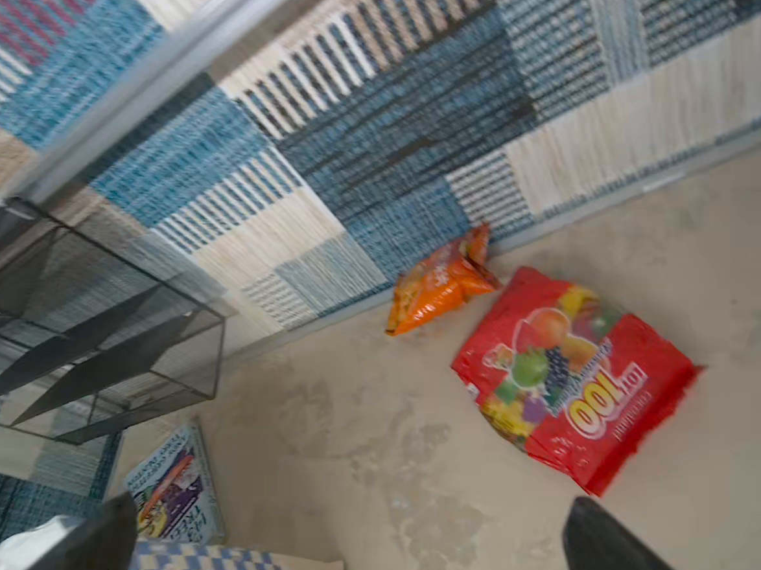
(1) Give the straight-line distance between the orange snack packet located at (x=449, y=276) and the tool tip. Give it in metres.
Solution: approximately 0.421 m
(2) How far does the hand need to go straight ahead to be even with the red fruit packet located at (x=574, y=379), in metres?
Solution: approximately 0.230 m
(3) Where's the red fruit packet located at (x=574, y=379) relative to the claw, left or right?
Solution: right
